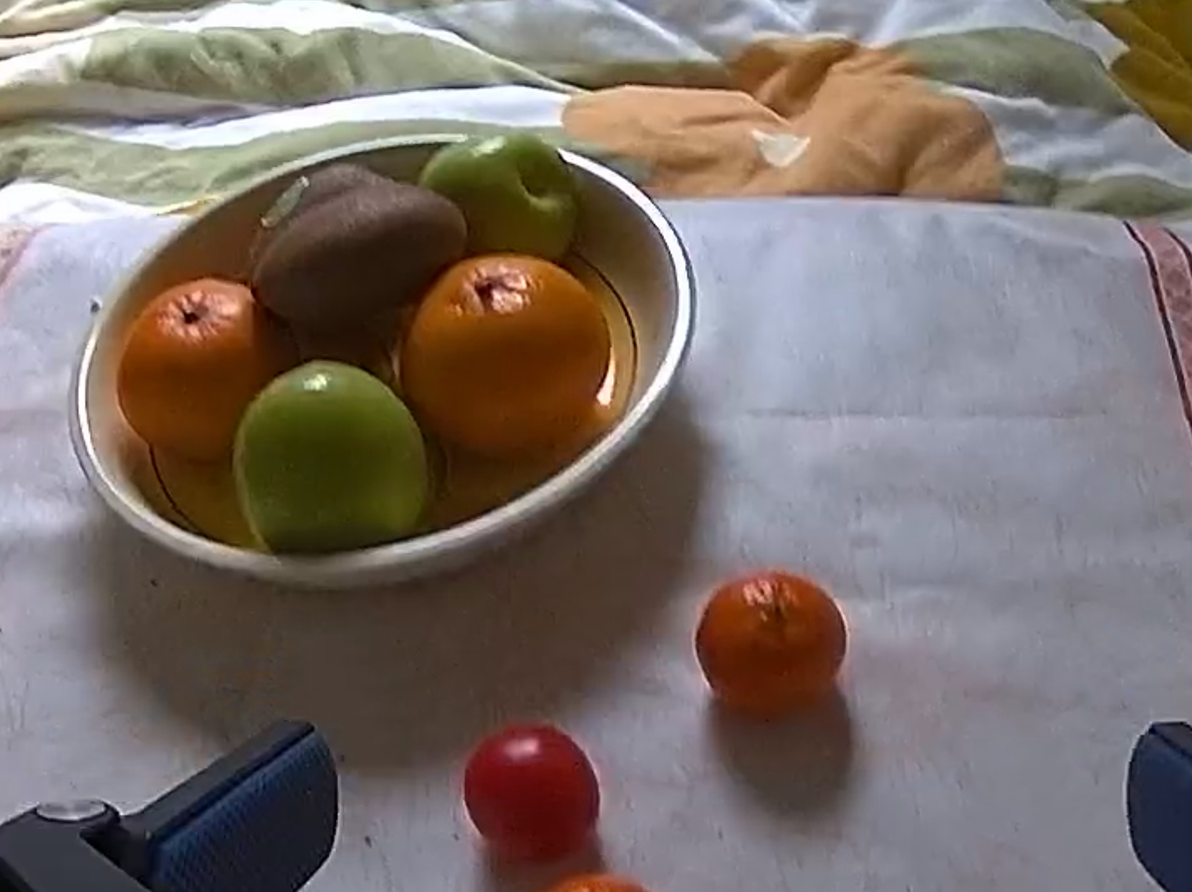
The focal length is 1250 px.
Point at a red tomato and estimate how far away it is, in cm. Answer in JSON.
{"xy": [534, 795], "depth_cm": 27.3}
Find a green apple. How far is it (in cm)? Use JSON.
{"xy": [330, 448], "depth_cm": 31.1}
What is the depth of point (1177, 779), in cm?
11.5
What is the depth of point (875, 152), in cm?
75.8
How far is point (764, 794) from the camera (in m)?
0.30
